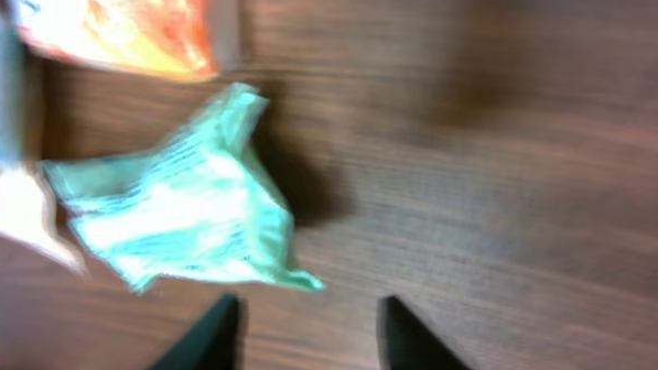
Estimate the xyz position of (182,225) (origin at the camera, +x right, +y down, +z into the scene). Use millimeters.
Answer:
(-55, 15, 134)

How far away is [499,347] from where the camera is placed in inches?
6.00

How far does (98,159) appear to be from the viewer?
17.5cm

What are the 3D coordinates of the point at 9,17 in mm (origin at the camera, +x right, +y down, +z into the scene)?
(-105, -55, 113)

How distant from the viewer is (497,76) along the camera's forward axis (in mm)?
106

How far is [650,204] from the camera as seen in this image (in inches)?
4.30

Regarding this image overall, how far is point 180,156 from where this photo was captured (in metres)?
0.118

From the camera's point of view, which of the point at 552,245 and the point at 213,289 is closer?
the point at 552,245

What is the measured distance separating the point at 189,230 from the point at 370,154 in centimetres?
7.4

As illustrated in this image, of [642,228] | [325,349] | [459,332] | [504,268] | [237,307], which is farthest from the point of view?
[325,349]

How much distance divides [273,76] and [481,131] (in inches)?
2.86

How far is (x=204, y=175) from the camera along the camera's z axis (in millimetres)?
116

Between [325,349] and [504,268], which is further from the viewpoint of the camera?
[325,349]

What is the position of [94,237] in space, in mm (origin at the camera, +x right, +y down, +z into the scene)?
(-100, 22, 148)

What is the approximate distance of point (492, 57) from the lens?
0.104 m

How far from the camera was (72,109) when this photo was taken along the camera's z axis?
6.51 inches

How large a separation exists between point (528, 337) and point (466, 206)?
6.5 centimetres

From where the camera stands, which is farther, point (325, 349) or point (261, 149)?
point (325, 349)

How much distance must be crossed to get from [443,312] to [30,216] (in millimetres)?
192

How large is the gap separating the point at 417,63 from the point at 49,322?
34.1 centimetres

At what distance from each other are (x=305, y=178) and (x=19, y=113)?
114 mm

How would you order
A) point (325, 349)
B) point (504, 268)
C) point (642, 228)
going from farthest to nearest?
point (325, 349) > point (504, 268) > point (642, 228)

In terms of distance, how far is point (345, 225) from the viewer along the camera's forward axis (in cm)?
14.7
